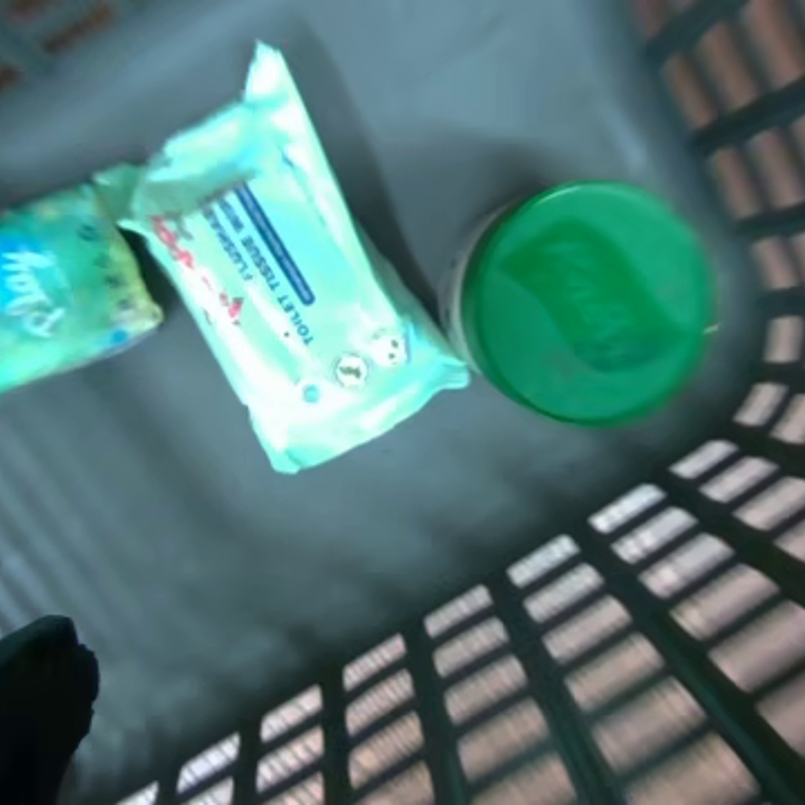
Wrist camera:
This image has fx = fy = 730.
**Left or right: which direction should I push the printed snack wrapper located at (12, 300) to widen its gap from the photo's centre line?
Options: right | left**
left

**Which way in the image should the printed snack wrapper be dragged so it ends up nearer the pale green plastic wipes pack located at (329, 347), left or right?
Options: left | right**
right

